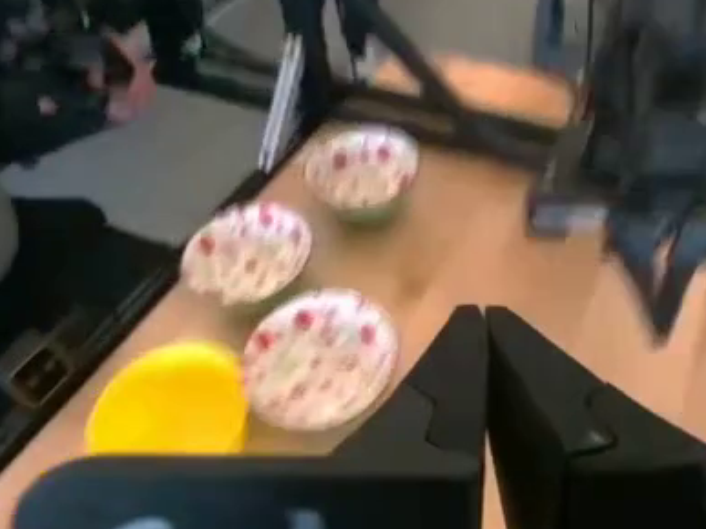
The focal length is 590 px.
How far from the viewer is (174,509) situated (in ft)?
0.12

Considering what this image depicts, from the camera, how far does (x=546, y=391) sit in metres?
0.07

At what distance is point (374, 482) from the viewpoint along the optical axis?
0.04 metres

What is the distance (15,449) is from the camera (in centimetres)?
54.9

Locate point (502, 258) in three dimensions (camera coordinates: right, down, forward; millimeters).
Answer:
(164, -7, 638)

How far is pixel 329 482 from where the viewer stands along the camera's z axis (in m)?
0.04

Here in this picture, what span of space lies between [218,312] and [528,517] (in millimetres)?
601

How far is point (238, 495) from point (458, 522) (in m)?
0.01

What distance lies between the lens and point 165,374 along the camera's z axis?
1.747 ft

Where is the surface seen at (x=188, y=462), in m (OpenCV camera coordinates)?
(-0.010, 0.012, 0.037)

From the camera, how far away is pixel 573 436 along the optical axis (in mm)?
60

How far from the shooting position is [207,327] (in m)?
0.64

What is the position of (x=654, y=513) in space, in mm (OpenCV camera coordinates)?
(22, 18, 42)

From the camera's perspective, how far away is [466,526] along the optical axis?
36 millimetres

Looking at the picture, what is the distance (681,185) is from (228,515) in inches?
16.48
